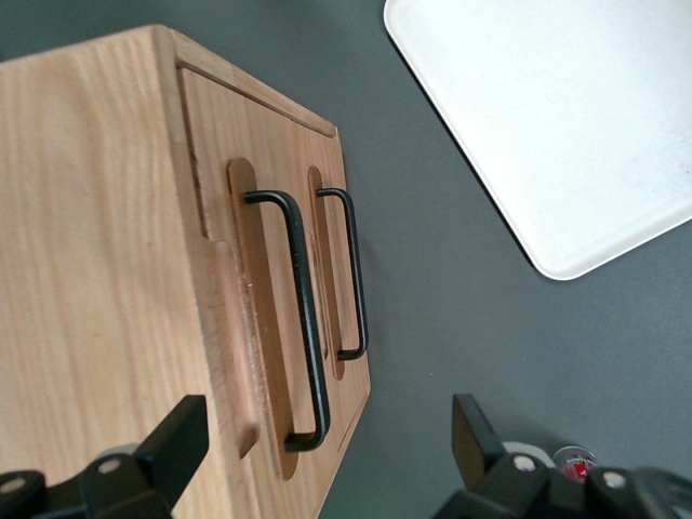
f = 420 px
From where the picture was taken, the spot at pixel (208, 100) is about 228 mm away.
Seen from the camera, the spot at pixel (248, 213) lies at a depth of 251 mm.
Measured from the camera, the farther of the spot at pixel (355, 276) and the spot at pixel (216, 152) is the spot at pixel (355, 276).
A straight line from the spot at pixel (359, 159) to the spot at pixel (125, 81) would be 335 mm long.
